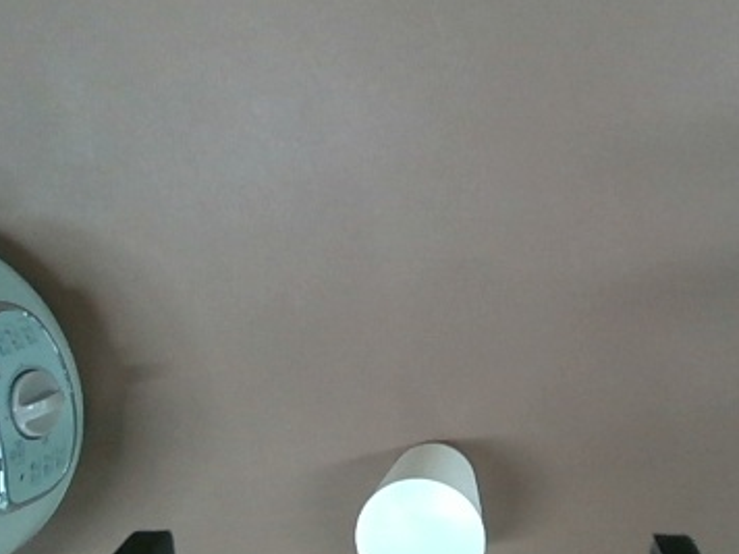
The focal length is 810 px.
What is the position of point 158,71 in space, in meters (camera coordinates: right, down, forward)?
(-0.134, -0.132, 0.534)

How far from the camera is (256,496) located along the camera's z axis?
1.896 ft

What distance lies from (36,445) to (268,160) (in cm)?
22.0

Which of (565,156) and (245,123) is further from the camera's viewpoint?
(245,123)

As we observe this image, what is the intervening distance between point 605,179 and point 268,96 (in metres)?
0.221

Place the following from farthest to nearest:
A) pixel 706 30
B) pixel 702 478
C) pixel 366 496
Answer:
pixel 366 496 → pixel 702 478 → pixel 706 30

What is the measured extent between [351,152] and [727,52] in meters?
0.242

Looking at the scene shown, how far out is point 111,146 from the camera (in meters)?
0.549

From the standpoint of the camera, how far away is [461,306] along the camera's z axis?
0.528m

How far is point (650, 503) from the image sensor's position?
529 mm

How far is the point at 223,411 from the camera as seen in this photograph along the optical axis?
1.871ft

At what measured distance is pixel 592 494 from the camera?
53.5 cm

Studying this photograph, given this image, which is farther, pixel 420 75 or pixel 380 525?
pixel 420 75

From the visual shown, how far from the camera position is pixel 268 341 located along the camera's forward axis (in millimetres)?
555

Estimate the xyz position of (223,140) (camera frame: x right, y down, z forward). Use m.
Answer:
(-0.093, -0.089, 0.535)

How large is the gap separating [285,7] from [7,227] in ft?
0.792

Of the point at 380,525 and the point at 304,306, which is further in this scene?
the point at 304,306

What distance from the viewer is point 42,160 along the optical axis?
0.559m

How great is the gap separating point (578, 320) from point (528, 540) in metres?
0.160

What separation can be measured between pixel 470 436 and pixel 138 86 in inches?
12.50

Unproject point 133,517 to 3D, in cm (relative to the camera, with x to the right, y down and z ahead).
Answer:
(-16.6, 17.2, 59.7)

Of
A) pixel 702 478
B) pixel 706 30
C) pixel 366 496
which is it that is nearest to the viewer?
pixel 706 30

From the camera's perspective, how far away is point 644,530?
0.533 metres
